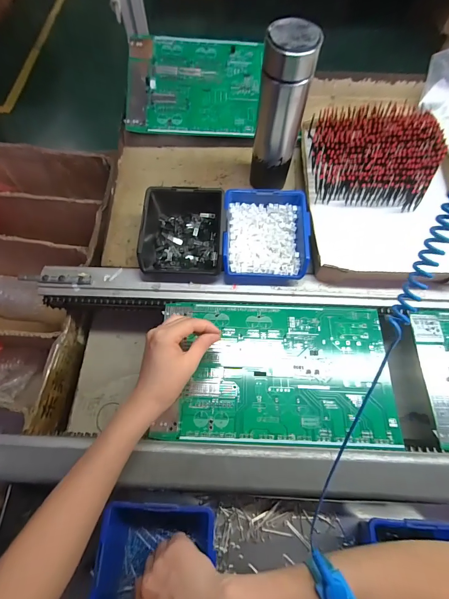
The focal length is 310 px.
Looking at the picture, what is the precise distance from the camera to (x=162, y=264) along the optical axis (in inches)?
18.33

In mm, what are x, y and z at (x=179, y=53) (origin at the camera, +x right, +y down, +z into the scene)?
(-80, -435, 542)

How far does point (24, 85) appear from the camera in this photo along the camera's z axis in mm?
1578

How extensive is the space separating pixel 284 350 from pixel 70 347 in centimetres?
34.7

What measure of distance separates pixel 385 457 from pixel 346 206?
356 mm

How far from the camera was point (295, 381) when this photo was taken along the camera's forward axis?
1.320 feet

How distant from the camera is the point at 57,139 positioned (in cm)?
175.2

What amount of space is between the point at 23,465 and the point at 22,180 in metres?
0.605

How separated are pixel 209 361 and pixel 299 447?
15.1 centimetres

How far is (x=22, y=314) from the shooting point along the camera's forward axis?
0.626 metres

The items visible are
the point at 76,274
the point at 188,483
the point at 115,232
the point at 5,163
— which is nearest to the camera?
the point at 188,483

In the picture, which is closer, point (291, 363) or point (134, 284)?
point (291, 363)

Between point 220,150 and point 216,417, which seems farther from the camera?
point 220,150

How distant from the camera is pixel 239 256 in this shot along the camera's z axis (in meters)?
0.451

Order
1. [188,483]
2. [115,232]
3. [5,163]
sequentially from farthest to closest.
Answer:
1. [5,163]
2. [115,232]
3. [188,483]

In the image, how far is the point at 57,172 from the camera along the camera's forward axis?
0.677 metres

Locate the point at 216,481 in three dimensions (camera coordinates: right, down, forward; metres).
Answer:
(-0.008, 0.205, 0.346)

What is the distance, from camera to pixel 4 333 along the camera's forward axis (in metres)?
0.484

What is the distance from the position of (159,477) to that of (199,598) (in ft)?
0.374

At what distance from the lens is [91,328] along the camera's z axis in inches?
21.28

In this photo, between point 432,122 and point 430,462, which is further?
point 432,122

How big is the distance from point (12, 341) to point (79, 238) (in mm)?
219

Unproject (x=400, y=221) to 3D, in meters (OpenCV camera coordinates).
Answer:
(0.274, -0.122, 0.477)
